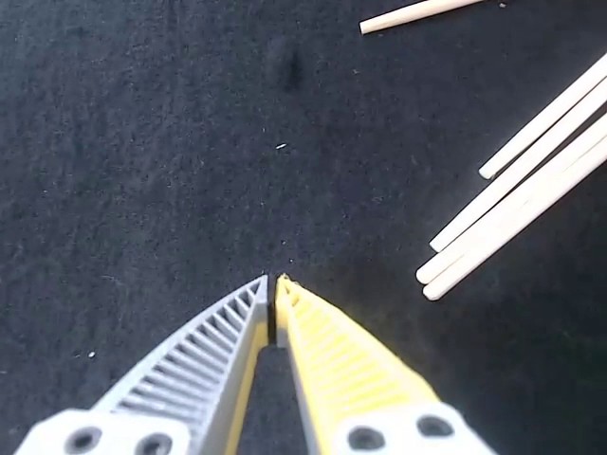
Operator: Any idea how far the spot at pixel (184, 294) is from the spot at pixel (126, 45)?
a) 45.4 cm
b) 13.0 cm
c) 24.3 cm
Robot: b)
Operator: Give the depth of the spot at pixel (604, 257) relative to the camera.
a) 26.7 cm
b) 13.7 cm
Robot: b)
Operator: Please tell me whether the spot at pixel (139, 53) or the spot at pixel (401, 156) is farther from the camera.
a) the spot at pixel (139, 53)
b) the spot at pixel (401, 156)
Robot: a)
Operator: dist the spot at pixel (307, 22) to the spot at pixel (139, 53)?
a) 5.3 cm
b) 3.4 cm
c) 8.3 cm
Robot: c)
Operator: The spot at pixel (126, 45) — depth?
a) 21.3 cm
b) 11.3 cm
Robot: a)
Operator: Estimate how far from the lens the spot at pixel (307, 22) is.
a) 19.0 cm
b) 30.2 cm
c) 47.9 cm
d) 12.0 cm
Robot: a)
